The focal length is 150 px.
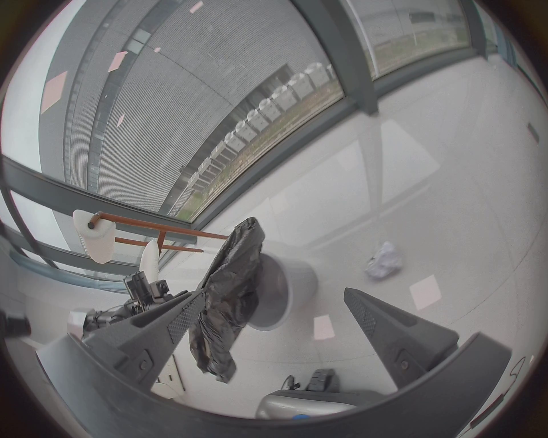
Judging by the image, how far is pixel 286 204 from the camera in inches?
27.00

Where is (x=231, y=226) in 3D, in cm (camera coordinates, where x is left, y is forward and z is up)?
(25.6, 89.9, -4.0)

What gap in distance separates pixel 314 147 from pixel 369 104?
0.33 meters

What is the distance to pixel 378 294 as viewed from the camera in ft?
1.27

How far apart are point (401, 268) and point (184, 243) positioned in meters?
1.48

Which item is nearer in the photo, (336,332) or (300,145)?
(336,332)

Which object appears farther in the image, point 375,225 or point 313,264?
point 313,264

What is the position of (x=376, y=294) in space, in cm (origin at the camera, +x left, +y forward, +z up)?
(-33.9, 39.1, -24.1)

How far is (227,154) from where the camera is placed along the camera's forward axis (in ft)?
2.41

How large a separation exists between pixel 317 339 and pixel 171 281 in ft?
5.14

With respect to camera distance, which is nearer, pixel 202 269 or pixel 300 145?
pixel 300 145

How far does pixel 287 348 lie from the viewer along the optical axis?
0.51 m

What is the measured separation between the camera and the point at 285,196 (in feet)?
2.30

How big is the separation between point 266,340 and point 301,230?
533 mm

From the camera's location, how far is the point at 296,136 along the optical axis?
0.69m

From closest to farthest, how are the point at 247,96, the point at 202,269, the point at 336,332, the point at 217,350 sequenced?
the point at 217,350
the point at 336,332
the point at 247,96
the point at 202,269

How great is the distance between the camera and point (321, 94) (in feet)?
1.80

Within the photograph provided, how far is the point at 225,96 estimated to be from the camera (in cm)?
49.4

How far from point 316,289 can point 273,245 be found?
0.891 ft

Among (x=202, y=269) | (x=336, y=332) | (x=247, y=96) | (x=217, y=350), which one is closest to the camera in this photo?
(x=217, y=350)

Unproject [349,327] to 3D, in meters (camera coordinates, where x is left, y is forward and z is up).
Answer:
(-0.266, 0.405, -0.370)

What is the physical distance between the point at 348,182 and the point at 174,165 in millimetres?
869

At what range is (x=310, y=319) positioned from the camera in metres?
0.50
